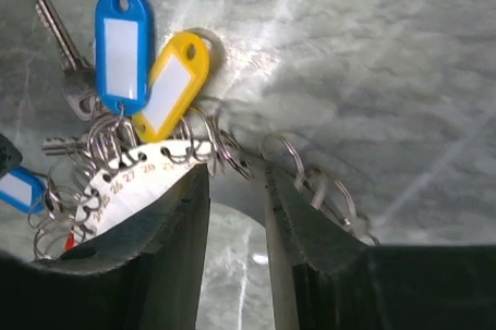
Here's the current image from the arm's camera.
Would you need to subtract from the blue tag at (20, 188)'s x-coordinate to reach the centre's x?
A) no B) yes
A

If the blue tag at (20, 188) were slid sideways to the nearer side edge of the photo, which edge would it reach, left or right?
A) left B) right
A

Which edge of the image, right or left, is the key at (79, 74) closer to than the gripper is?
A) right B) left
B

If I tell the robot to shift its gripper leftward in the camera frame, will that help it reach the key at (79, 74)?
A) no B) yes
B

